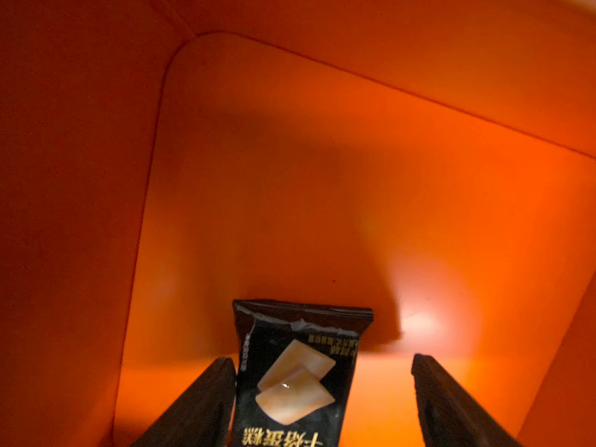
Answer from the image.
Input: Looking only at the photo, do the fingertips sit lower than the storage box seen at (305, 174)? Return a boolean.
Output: True
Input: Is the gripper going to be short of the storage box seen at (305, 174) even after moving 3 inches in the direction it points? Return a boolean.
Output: False
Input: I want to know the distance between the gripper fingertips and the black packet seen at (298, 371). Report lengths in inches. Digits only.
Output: 0.4
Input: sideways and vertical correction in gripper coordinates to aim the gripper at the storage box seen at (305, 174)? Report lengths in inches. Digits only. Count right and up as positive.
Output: [-0.2, 2.4]
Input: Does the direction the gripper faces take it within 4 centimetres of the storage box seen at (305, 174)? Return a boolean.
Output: False
